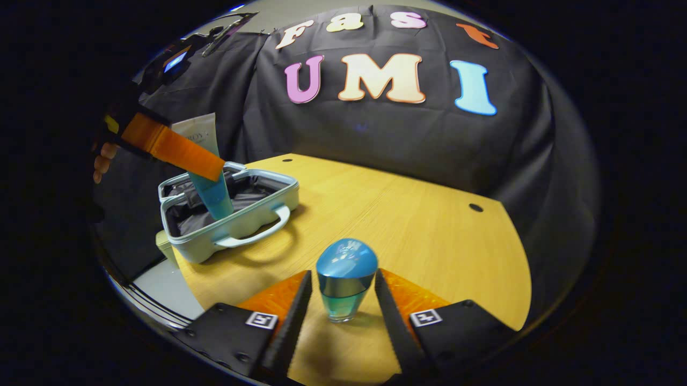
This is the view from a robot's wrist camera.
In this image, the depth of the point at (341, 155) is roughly 0.81m.
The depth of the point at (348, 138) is 0.75m.
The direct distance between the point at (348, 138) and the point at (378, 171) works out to 0.22m.
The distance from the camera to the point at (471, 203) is 0.49m.
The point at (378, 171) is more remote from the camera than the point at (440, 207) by 0.28m.
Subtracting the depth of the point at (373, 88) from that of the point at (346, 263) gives -0.48m.
